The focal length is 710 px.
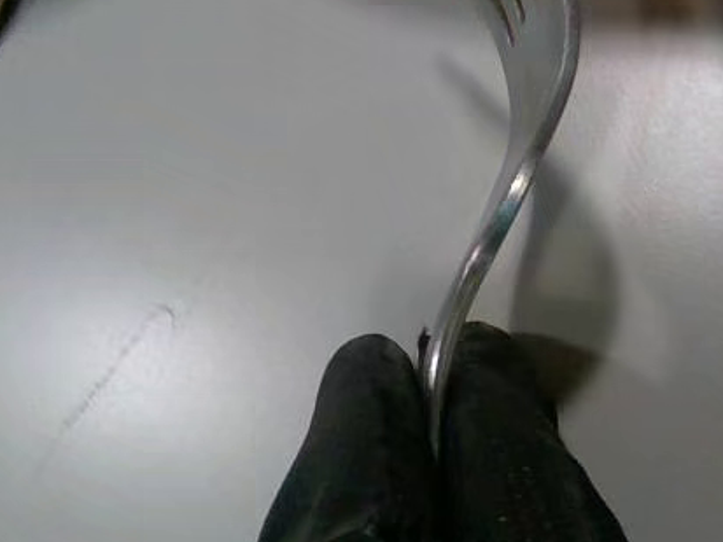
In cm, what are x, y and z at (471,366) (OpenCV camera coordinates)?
(1.3, 1.2, 8.4)

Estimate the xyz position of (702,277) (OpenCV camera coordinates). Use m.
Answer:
(0.044, 0.001, 0.090)

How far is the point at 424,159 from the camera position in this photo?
0.11 metres

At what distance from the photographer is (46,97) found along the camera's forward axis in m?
0.16

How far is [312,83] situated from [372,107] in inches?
0.54

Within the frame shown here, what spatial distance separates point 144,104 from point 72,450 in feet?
0.23

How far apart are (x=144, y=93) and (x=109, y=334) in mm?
49

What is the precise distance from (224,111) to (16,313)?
0.07 meters

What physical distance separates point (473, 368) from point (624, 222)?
0.03m

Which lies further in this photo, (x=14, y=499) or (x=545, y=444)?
(x=14, y=499)

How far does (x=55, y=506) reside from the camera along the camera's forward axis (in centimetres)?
14.3

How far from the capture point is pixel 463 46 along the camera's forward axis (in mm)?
106

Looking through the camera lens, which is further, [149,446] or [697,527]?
[149,446]

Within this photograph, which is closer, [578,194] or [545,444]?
[545,444]

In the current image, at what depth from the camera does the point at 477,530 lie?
0.06 metres

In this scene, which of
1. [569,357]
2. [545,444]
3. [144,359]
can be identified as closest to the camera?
[545,444]

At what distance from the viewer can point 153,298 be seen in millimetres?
136

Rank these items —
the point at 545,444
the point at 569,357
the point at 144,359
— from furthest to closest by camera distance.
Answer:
the point at 144,359 > the point at 569,357 > the point at 545,444

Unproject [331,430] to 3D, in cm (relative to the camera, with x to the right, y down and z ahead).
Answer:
(-0.3, 1.6, 7.2)

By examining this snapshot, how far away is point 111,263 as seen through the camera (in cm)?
14.4

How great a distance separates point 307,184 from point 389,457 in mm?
64

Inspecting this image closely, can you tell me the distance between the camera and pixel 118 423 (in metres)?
0.14

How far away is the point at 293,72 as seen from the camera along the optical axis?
0.414 feet
